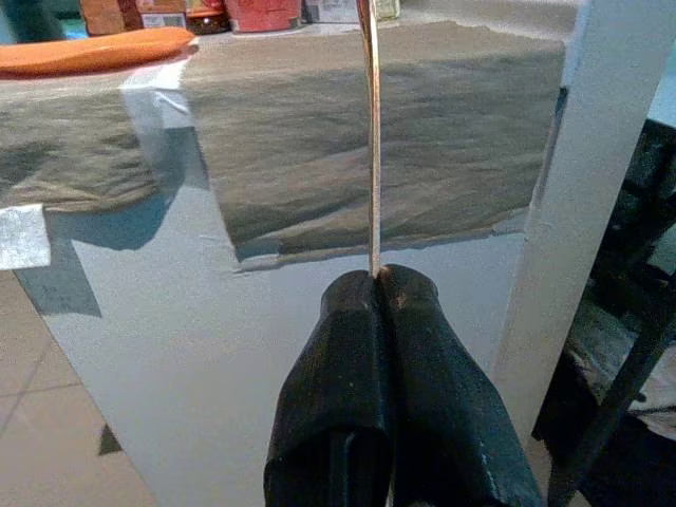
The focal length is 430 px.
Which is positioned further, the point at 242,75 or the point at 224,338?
the point at 224,338

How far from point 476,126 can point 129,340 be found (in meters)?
0.411

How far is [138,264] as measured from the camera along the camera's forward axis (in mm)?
402

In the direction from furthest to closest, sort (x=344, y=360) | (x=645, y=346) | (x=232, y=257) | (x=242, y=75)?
(x=645, y=346) > (x=232, y=257) > (x=242, y=75) > (x=344, y=360)

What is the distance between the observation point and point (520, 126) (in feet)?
1.224

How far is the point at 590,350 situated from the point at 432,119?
1.899 ft

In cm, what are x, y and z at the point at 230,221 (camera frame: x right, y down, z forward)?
(-9.7, -2.6, 37.1)

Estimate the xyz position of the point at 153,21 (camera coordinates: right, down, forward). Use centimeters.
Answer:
(-28.7, -35.0, 64.4)

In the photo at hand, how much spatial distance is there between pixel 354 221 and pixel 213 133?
14.7 centimetres

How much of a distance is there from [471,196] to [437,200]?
35mm

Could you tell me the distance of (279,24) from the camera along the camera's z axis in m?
0.589

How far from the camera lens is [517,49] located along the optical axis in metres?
0.345

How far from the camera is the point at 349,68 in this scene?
32.7 centimetres

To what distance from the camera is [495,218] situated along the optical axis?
436 millimetres

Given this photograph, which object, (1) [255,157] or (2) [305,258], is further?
(2) [305,258]

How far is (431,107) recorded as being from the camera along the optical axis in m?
0.348

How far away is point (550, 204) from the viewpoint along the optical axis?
44.0cm
